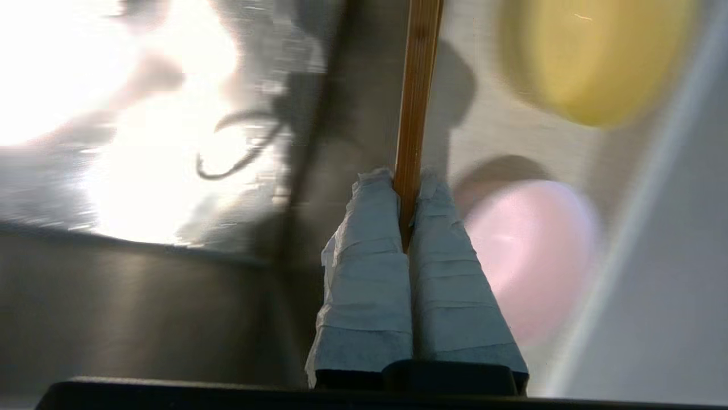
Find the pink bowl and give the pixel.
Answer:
(528, 250)

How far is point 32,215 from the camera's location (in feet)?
1.19

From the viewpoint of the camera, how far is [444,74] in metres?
0.24

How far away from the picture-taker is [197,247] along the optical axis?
16.50 inches

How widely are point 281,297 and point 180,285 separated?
0.10 m

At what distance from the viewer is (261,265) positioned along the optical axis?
0.44 meters

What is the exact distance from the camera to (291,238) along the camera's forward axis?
42.1 centimetres

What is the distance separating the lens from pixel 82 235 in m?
0.38

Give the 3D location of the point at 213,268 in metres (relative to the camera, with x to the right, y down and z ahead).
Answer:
(-0.174, 0.071, 0.416)

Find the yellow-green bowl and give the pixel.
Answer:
[591,56]

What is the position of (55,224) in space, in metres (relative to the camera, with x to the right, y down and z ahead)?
(-0.319, 0.018, 0.371)

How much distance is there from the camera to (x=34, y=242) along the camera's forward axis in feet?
1.19

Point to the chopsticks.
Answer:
[420,86]

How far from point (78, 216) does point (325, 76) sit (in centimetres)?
29.7

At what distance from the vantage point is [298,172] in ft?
1.40

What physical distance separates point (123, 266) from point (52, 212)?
0.09 meters
